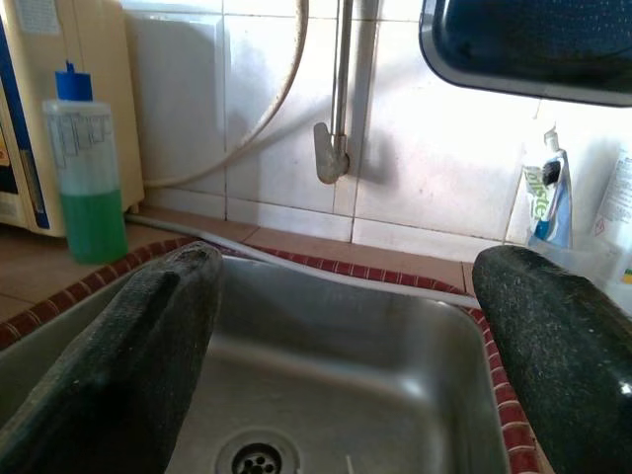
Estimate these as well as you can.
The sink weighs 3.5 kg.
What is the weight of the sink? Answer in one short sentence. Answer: The sink weighs 3.5 kg.
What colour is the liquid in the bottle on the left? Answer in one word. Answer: Green
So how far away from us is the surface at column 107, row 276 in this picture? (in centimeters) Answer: Estimated at 42.7 cm.
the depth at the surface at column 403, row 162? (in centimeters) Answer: About 49.3 cm.
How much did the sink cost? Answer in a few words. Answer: Can't tell from the photo
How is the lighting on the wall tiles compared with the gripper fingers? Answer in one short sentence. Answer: The wall tiles are brightly lit, while the gripper fingers look dark.
